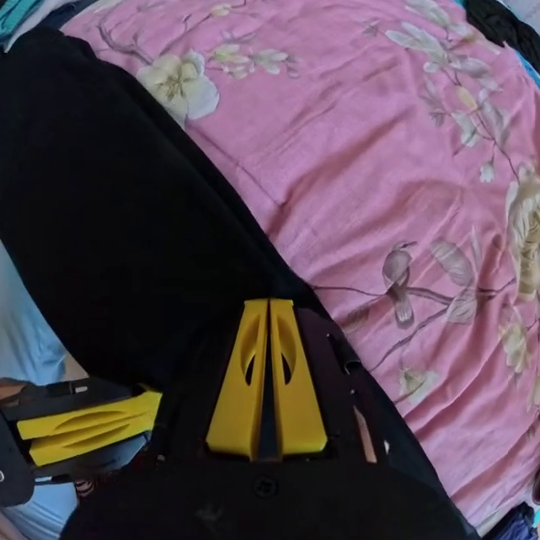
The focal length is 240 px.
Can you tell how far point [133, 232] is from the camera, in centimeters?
Point [133, 232] has a depth from the camera of 15.0 cm.
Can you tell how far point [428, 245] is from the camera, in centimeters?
Point [428, 245] has a depth from the camera of 16.0 cm.
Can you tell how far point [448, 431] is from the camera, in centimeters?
Point [448, 431] has a depth from the camera of 14.7 cm.
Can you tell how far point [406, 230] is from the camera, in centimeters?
Point [406, 230] has a depth from the camera of 16.0 cm.
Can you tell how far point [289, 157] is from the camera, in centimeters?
Point [289, 157] has a depth from the camera of 16.2 cm.
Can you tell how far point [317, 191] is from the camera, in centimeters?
Point [317, 191] has a depth from the camera of 16.0 cm.
